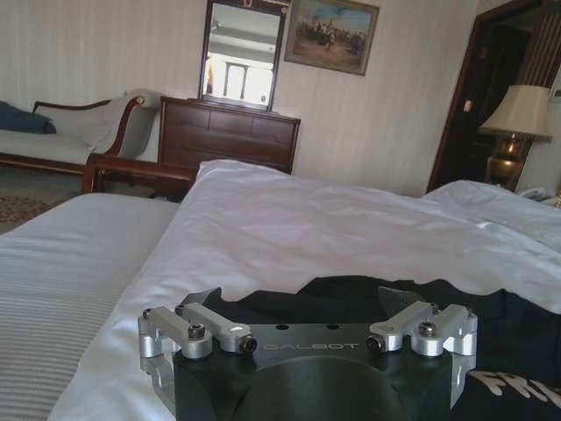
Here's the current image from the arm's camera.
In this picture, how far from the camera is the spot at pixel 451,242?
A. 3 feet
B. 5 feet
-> A. 3 feet
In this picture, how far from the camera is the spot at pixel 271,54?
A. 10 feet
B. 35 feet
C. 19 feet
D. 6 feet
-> A. 10 feet
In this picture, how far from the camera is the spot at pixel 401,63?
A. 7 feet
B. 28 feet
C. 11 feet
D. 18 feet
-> C. 11 feet
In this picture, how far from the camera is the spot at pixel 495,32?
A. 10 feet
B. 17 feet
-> A. 10 feet
